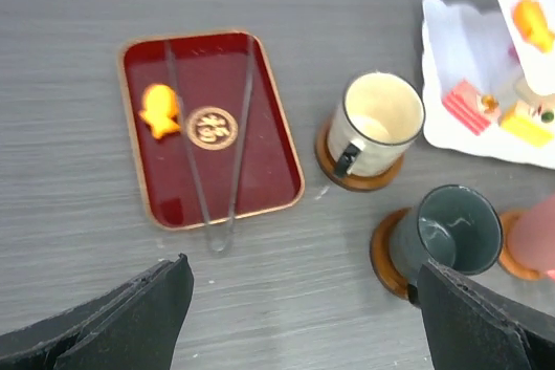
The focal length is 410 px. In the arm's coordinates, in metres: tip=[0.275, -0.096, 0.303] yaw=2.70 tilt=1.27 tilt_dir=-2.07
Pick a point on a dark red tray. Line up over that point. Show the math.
Dark red tray: pixel (212, 62)
Where the gripper would land: (256, 347)
Gap right in the picture: about -0.071 m
Gap up in the picture: about 0.330 m
Picture right, in the arm's axes = (cos(yaw), sin(yaw)) = (cos(2.70), sin(2.70)) = (-0.904, 0.427)
Picture up, in the arm's axes = (-sin(yaw), cos(yaw)) = (-0.427, -0.904)
Move = gap right * picture right + gap up * picture up = -0.071 * (-0.904, 0.427) + 0.330 * (-0.427, -0.904) = (-0.077, -0.329) m
Target = tip + move = (0.275, -0.096) + (-0.077, -0.329) = (0.198, -0.425) m
Length of the move = sqrt((-0.077)^2 + (-0.329)^2) = 0.338 m
Already lined up (within 0.02 m)? 0.338 >= 0.02, so no
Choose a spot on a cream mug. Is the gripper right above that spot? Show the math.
Cream mug: pixel (379, 117)
Where the gripper would land: (256, 347)
Gap right in the picture: about 0.124 m
Gap up in the picture: about 0.248 m
Picture right, in the arm's axes = (cos(yaw), sin(yaw)) = (cos(2.70), sin(2.70)) = (-0.904, 0.427)
Picture up, in the arm's axes = (-sin(yaw), cos(yaw)) = (-0.427, -0.904)
Move = gap right * picture right + gap up * picture up = 0.124 * (-0.904, 0.427) + 0.248 * (-0.427, -0.904) = (-0.218, -0.171) m
Target = tip + move = (0.275, -0.096) + (-0.218, -0.171) = (0.057, -0.267) m
Length of the move = sqrt((-0.218)^2 + (-0.171)^2) = 0.277 m
Lined up (within 0.02 m)? 0.277 >= 0.02, so no
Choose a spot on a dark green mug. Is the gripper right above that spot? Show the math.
Dark green mug: pixel (453, 227)
Where the gripper would land: (256, 347)
Gap right in the picture: about 0.198 m
Gap up in the picture: about 0.118 m
Picture right, in the arm's axes = (cos(yaw), sin(yaw)) = (cos(2.70), sin(2.70)) = (-0.904, 0.427)
Picture up, in the arm's axes = (-sin(yaw), cos(yaw)) = (-0.427, -0.904)
Move = gap right * picture right + gap up * picture up = 0.198 * (-0.904, 0.427) + 0.118 * (-0.427, -0.904) = (-0.229, -0.022) m
Target = tip + move = (0.275, -0.096) + (-0.229, -0.022) = (0.046, -0.118) m
Length of the move = sqrt((-0.229)^2 + (-0.022)^2) = 0.230 m
Lined up (within 0.02 m)? 0.230 >= 0.02, so no
